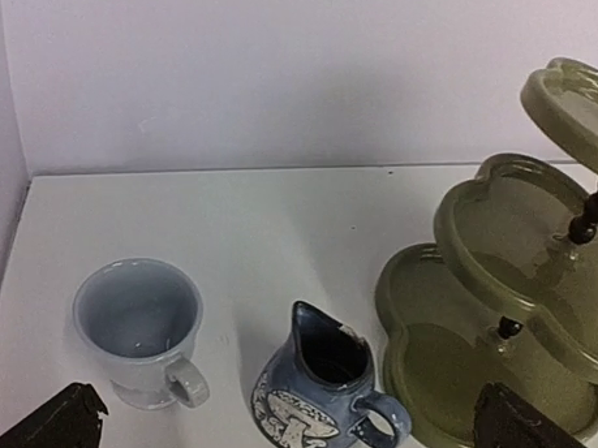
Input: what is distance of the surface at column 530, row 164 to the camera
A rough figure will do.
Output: 400 mm
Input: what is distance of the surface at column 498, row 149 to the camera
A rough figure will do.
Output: 683 mm
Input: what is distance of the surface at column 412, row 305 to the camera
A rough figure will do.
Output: 432 mm
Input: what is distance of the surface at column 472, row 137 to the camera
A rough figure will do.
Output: 650 mm
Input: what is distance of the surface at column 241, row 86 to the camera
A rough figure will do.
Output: 503 mm
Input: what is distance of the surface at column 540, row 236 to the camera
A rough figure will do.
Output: 337 mm
